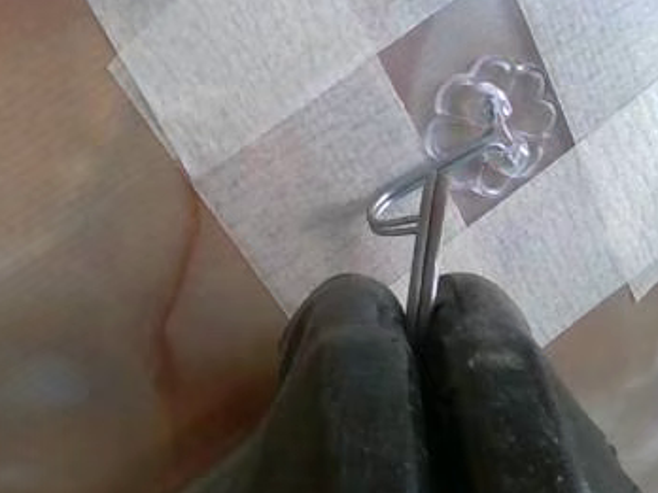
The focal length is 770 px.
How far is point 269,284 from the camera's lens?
0.383 ft

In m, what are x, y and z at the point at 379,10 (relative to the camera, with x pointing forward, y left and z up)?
(0.107, -0.007, 0.033)

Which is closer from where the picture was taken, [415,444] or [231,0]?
[415,444]

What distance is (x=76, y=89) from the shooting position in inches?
3.88

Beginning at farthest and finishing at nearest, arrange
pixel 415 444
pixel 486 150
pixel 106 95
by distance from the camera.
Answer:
1. pixel 486 150
2. pixel 106 95
3. pixel 415 444

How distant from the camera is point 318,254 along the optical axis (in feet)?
0.386

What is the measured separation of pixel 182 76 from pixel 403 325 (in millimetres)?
45

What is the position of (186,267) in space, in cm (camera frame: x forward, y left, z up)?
(11.2, 2.1, -0.3)

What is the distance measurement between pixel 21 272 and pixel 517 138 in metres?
0.076

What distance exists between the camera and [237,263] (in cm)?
11.4

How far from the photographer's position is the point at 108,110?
0.101 m

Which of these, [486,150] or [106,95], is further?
[486,150]

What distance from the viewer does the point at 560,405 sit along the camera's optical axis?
0.225 feet

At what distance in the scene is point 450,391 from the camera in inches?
2.94

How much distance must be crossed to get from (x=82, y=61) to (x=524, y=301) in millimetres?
81

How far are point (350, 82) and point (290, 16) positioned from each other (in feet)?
0.042

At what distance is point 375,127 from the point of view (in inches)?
4.48
